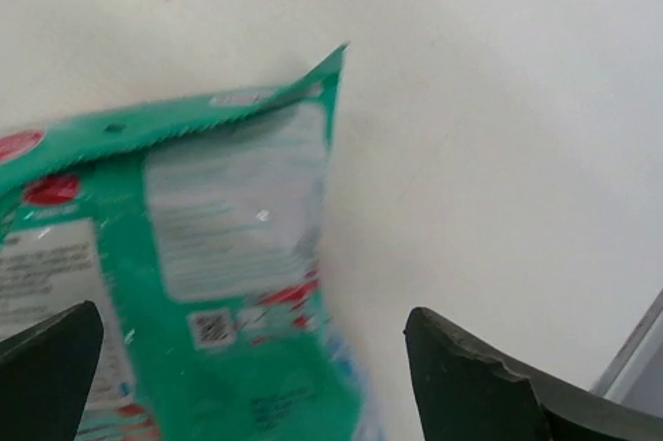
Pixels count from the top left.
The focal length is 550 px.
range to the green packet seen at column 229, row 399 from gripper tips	3.5cm
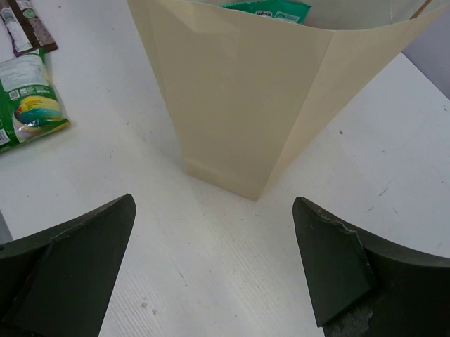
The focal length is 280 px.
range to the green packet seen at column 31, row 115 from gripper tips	35.8cm
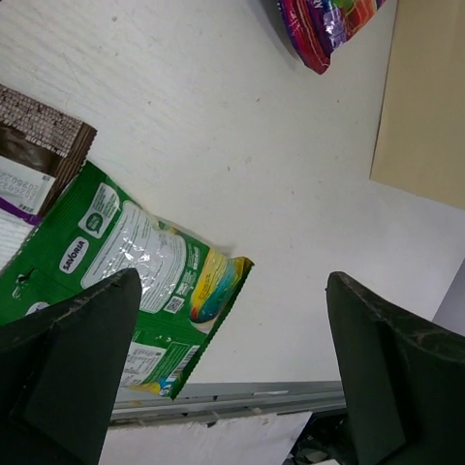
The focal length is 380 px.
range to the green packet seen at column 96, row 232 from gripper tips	10.2cm
